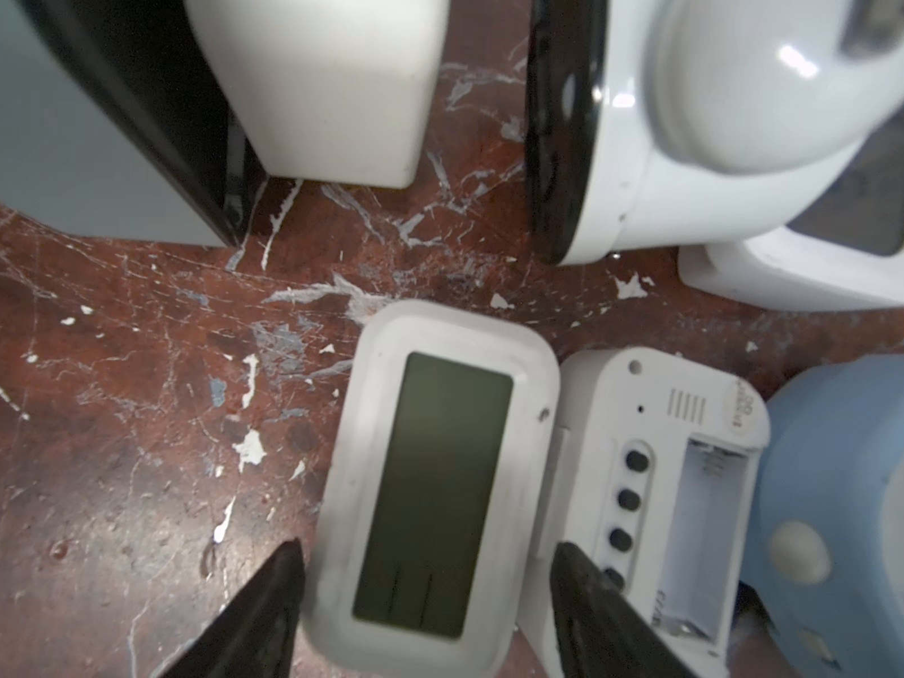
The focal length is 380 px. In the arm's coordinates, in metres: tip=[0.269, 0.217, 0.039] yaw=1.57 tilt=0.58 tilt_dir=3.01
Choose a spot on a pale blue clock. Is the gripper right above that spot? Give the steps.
Pale blue clock: at (862, 498)
Going straight down, the gripper lands at: (427, 556)
Error right in the picture ≈ 0.105 m
Error up in the picture ≈ 0.015 m
Picture right, in the arm's axes = (cos(yaw), sin(yaw)) = (cos(1.57), sin(1.57)) = (0.001, 1.000)
Picture up, in the arm's axes = (-sin(yaw), cos(yaw)) = (-1.000, 0.001)
Move = error right × picture right + error up × picture up = 0.105 × (0.001, 1.000) + 0.015 × (-1.000, 0.001) = (-0.015, 0.105) m
Target = tip + move = (0.269, 0.217) + (-0.015, 0.105) = (0.254, 0.322) m
Length of the move = √((-0.015)² + 0.105²) = 0.106 m
Lined up (within 0.02 m)? 0.106 ≥ 0.02, so no
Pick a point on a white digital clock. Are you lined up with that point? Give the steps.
White digital clock: at (435, 481)
Going straight down, the gripper lands at: (427, 556)
Error right in the picture ≈ 0.002 m
Error up in the picture ≈ 0.017 m
Picture right, in the arm's axes = (cos(yaw), sin(yaw)) = (cos(1.57), sin(1.57)) = (0.001, 1.000)
Picture up, in the arm's axes = (-sin(yaw), cos(yaw)) = (-1.000, 0.001)
Move = error right × picture right + error up × picture up = 0.002 × (0.001, 1.000) + 0.017 × (-1.000, 0.001) = (-0.017, 0.002) m
Target = tip + move = (0.269, 0.217) + (-0.017, 0.002) = (0.252, 0.219) m
Length of the move = √((-0.017)² + 0.002²) = 0.017 m
Lined up (within 0.02 m)? 0.017 < 0.02, so yes
